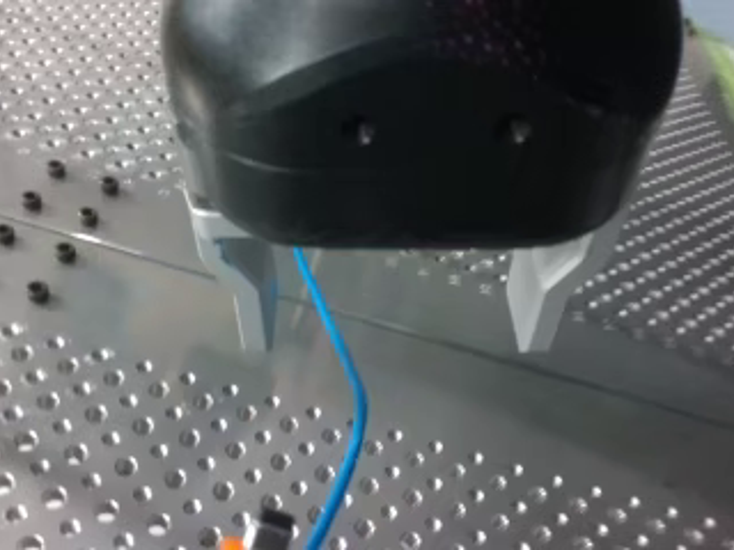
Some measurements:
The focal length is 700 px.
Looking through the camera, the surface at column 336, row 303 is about 15 in away.
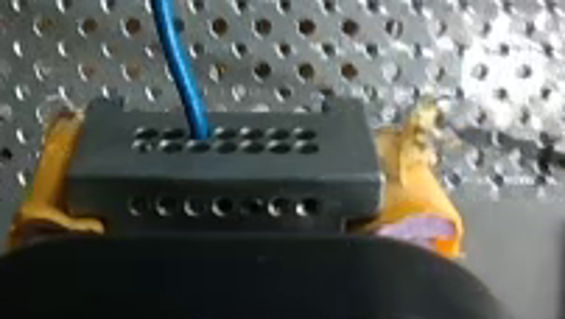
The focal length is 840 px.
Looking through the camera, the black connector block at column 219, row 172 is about 4 in away.
